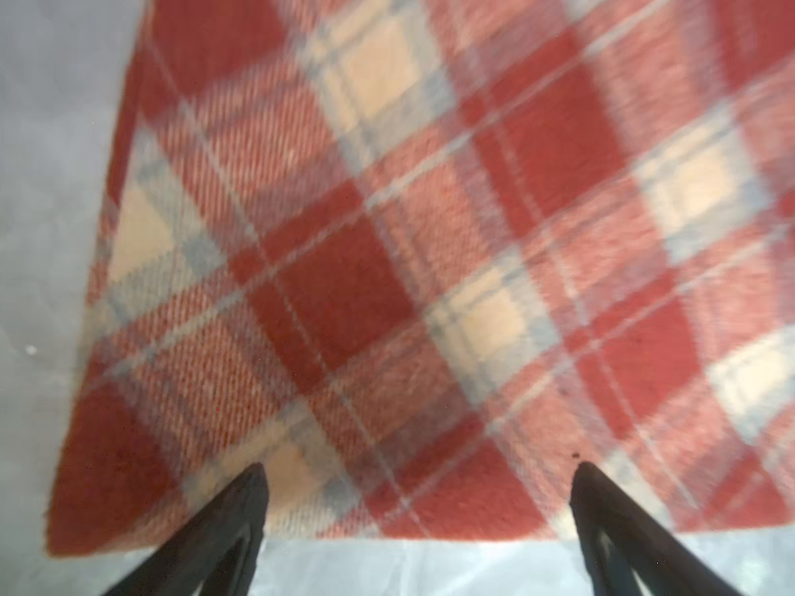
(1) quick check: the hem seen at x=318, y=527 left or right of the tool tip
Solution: left
